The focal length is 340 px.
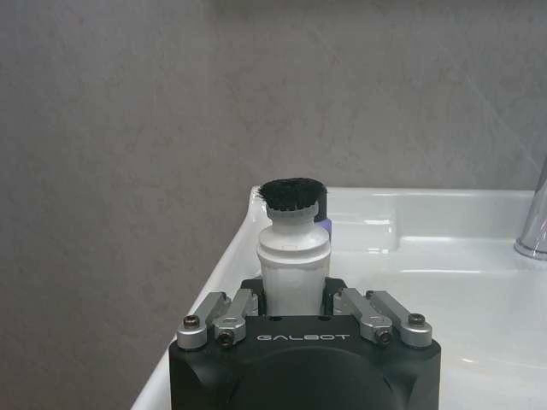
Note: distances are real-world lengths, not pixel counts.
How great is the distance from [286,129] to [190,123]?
0.486 feet

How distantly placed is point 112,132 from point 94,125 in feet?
0.10

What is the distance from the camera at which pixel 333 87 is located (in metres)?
0.48

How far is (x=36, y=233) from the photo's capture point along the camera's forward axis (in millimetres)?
606

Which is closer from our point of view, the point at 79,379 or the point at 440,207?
the point at 440,207

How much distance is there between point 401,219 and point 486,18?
11.11 inches

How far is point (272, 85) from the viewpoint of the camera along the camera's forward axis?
0.48 m

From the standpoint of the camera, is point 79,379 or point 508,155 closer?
point 508,155

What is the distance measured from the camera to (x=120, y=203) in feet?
1.86

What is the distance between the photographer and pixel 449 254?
0.45 m

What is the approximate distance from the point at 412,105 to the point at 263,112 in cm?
21.1

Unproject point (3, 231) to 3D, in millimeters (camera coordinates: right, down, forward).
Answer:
(-498, 44, 611)

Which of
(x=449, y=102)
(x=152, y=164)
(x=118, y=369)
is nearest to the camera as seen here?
(x=449, y=102)

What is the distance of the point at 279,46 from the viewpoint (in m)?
0.47

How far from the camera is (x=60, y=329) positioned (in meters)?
0.66

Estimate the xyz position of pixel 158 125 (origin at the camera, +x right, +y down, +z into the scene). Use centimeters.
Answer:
(-18.1, -12.8, 52.1)

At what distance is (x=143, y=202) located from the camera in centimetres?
56.3

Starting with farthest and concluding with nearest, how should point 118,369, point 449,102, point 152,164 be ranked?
1. point 118,369
2. point 152,164
3. point 449,102

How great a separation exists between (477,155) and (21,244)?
30.84 inches

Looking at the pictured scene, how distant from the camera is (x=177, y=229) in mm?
569

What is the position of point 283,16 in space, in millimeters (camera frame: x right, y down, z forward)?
(11, -261, 458)

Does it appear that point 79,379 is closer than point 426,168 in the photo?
No

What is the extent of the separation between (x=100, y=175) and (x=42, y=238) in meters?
0.18
